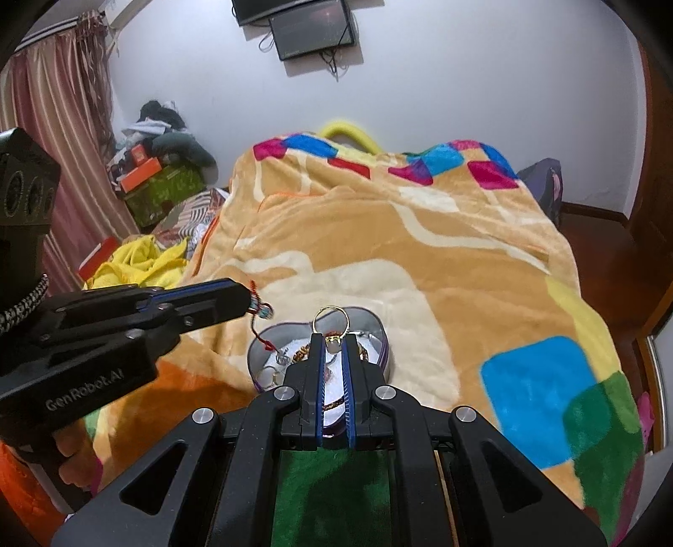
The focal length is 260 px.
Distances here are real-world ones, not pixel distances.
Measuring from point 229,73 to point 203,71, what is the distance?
20.8cm

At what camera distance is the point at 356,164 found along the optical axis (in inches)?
23.89

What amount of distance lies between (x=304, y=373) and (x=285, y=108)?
5.012 ft

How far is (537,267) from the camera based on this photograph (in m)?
0.220

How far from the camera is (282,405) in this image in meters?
0.072

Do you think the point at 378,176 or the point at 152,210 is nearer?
the point at 378,176

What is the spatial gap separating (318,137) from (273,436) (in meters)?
0.785

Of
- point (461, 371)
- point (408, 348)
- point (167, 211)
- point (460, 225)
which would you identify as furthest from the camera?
point (167, 211)

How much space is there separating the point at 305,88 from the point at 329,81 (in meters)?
0.138

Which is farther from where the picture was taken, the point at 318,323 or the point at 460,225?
the point at 460,225

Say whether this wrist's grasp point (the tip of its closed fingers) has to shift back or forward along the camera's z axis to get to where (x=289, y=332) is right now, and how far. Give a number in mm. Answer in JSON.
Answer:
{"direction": "forward", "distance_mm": 69}

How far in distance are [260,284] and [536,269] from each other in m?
0.307

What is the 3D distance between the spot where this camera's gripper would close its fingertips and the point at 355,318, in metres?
0.068

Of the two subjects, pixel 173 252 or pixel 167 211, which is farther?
pixel 167 211

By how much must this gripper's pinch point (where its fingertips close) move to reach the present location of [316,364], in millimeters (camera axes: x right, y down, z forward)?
(-6, -4, -35)

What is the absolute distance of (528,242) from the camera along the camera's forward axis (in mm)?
343

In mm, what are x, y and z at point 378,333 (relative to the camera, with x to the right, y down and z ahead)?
(34, 37, 173)

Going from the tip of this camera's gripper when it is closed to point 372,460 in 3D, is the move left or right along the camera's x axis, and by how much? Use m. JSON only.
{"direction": "right", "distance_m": 0.025}

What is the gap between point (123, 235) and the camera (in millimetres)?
1434

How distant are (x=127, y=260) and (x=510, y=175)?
1000 millimetres

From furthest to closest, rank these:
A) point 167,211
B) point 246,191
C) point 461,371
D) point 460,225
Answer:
point 167,211 → point 246,191 → point 460,225 → point 461,371

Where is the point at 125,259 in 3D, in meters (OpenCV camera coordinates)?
(-0.548, -0.051, 0.543)

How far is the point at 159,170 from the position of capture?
123.9cm

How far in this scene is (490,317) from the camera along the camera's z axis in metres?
0.183

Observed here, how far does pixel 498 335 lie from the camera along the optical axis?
0.169 metres

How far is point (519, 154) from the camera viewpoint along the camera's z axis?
1031 millimetres

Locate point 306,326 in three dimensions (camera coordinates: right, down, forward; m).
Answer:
(-0.017, 0.037, 0.200)
